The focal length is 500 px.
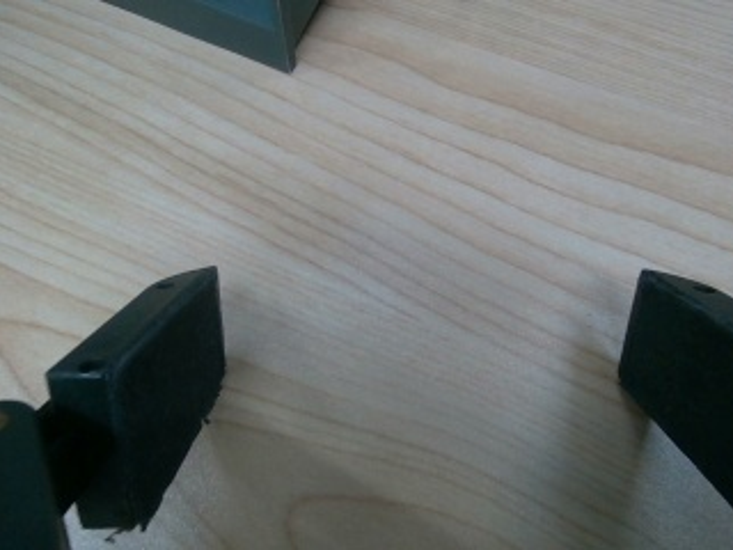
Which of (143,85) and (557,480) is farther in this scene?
(143,85)

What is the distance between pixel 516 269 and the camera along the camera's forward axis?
11.2 centimetres

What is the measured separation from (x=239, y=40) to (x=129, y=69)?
3.4 centimetres

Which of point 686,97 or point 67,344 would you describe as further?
point 686,97

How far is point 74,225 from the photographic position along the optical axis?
12.0cm

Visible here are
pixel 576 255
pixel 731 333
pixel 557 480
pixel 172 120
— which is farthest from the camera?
pixel 172 120

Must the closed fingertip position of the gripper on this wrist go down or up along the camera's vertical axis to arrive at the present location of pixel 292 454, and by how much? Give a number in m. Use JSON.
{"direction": "down", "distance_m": 0.028}

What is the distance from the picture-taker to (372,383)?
0.332ft

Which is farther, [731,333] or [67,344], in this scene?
[67,344]

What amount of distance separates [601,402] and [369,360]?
47 mm

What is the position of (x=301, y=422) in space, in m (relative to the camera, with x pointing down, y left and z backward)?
(0.029, 0.013, -0.098)

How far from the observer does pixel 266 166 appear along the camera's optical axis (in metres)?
0.127

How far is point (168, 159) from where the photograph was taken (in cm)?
12.8

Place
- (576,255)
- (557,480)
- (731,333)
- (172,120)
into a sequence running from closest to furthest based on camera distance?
(731,333), (557,480), (576,255), (172,120)

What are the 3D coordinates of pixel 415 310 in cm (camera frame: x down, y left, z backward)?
(0.8, -1.1, -10.8)

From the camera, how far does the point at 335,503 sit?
0.300 feet

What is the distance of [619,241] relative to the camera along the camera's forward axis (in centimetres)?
11.5

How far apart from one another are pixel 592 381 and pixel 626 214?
4.4cm

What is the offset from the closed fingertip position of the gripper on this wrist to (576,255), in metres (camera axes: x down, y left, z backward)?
(-0.011, -0.038, -0.001)

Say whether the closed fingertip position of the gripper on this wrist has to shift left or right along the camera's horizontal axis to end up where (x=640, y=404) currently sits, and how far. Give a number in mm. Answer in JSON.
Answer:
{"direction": "right", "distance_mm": 42}

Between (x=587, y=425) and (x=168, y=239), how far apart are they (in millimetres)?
100

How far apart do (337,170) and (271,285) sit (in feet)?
0.114

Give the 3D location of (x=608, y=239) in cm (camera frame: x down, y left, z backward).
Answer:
(-0.8, -5.7, -11.6)

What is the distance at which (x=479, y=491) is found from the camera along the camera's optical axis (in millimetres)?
92

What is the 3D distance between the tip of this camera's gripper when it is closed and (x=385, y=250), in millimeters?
14

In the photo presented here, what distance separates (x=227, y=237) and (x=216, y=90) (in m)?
0.049

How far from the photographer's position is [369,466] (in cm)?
9.4
